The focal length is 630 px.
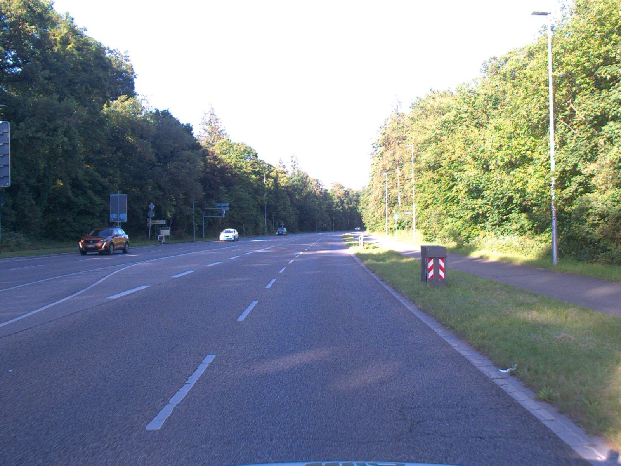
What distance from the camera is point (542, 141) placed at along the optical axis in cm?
2294

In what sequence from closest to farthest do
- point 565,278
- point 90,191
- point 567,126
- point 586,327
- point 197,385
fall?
point 197,385 < point 586,327 < point 565,278 < point 567,126 < point 90,191

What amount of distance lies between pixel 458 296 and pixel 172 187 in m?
62.1

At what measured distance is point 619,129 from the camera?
16953mm

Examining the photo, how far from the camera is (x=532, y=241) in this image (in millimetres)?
26782

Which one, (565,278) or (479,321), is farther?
(565,278)

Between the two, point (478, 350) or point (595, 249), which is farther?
point (595, 249)

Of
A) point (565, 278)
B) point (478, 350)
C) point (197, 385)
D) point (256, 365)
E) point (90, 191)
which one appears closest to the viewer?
point (197, 385)

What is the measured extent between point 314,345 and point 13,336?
439 centimetres

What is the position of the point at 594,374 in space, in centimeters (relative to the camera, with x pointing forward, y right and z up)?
(633, 289, -137)

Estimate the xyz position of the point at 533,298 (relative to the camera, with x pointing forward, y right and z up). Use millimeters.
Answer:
(13041, 4671, -1309)

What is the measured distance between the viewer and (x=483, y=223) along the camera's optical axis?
120 ft

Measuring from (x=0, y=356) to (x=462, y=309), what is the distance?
754 centimetres

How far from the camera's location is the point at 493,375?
6.81 m

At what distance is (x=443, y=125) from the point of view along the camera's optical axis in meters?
52.5

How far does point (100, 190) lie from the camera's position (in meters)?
55.3

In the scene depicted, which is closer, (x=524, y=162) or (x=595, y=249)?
(x=595, y=249)

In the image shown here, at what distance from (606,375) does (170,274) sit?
17.0 m

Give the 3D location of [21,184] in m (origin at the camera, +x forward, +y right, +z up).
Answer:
(41.51, -18.95, 3.03)

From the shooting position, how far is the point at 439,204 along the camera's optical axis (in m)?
44.7

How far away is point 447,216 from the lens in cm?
4356

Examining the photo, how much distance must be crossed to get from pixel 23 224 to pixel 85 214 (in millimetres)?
9191

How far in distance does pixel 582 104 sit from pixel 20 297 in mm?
17706
